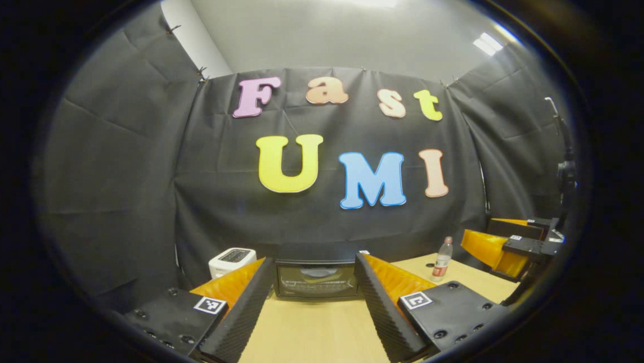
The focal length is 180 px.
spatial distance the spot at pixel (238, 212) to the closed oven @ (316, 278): 0.572 m
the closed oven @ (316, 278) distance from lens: 0.508 m
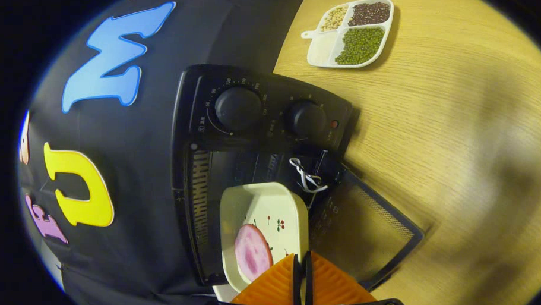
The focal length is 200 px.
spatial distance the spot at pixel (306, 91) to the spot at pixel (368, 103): 0.086 m
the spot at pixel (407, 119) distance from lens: 0.145 m
